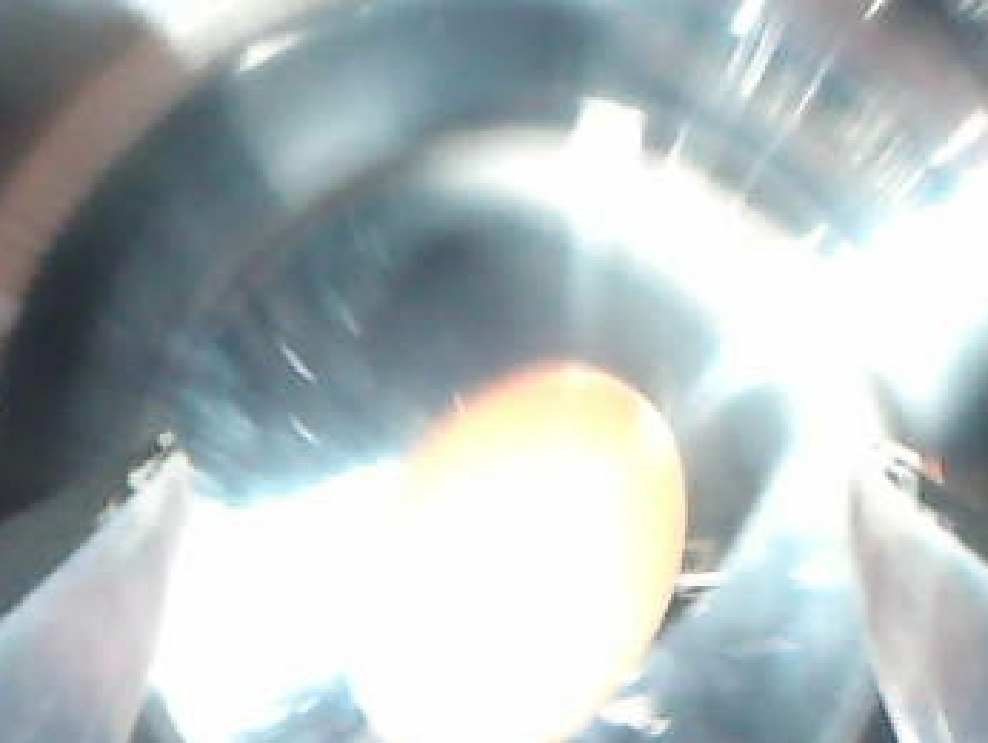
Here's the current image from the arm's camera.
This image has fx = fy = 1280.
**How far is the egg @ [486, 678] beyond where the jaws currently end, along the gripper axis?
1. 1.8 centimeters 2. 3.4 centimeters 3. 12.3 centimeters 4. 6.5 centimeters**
4

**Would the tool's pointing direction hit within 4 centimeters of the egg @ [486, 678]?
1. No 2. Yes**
1

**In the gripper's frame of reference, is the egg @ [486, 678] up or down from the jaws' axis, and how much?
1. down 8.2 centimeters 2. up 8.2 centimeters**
1

